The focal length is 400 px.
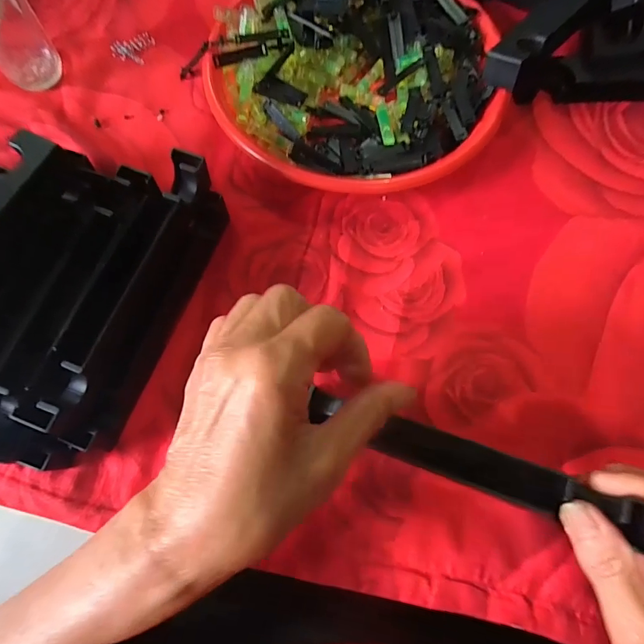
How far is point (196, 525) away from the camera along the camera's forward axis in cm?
14.8

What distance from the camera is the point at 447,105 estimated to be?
0.348 m

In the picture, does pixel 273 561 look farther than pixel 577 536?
Yes

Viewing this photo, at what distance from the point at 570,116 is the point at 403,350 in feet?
0.897

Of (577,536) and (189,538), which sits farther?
(577,536)

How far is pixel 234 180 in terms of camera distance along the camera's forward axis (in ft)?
1.102

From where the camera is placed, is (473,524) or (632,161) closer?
(473,524)

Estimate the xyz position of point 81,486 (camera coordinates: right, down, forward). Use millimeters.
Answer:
(-158, 109, 256)

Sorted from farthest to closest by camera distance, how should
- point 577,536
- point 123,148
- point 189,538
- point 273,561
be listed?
point 123,148 > point 273,561 > point 577,536 > point 189,538

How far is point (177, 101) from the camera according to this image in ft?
1.174

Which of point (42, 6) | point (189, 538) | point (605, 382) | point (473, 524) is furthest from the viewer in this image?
point (42, 6)

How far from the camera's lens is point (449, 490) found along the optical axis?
0.270 metres

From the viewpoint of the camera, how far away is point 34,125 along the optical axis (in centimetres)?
33.8

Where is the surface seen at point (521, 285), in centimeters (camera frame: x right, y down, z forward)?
(15.4, -2.8, 31.8)

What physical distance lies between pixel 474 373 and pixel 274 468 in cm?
19.4

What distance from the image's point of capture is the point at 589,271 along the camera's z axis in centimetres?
32.1

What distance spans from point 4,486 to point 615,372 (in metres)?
0.430

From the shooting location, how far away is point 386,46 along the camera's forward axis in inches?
14.29

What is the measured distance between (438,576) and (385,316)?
6.83 inches

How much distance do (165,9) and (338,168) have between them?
10.00 inches

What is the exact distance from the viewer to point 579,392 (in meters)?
0.294

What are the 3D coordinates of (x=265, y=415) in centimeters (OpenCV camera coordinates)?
(-2.2, 3.6, 15.3)

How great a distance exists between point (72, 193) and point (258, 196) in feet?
0.445
